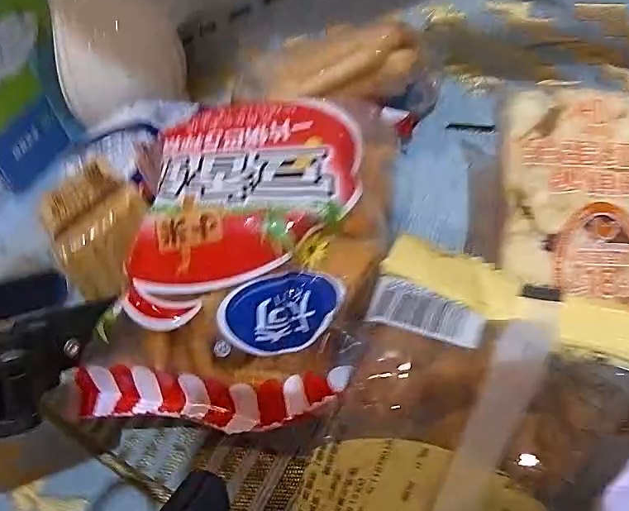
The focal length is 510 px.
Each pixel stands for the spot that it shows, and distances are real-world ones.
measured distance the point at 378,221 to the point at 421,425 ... 7 centimeters
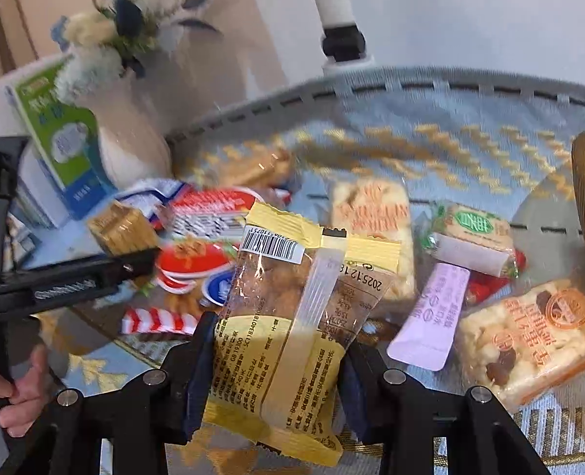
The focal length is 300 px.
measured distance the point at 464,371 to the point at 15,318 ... 22 centimeters
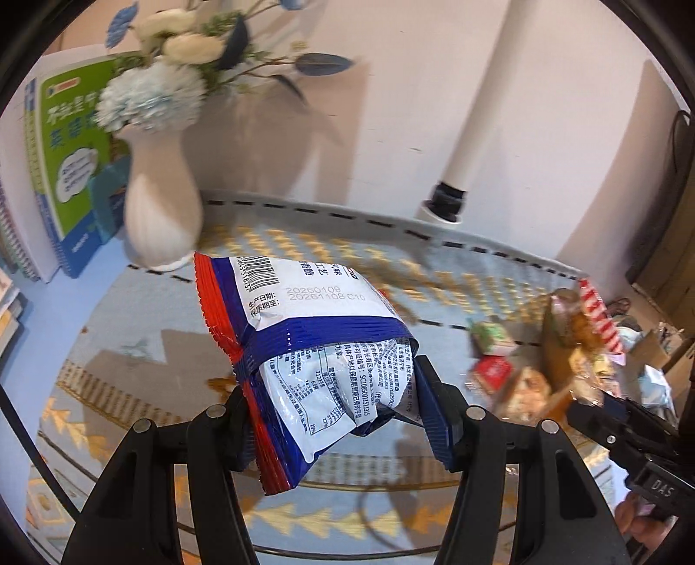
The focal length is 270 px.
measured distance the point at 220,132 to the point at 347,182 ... 18 centimeters
